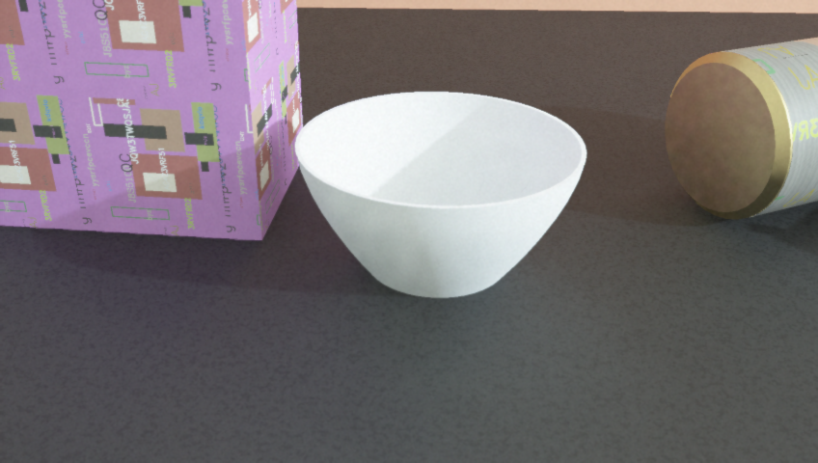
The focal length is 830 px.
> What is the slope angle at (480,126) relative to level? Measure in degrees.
approximately 70°
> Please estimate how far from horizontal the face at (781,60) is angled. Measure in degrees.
approximately 14°
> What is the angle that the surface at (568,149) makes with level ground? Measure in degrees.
approximately 75°
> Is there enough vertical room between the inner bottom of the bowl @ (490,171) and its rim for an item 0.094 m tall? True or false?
false
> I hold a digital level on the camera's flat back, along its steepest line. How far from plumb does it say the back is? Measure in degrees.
approximately 29°
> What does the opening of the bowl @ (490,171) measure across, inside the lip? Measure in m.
approximately 0.107 m
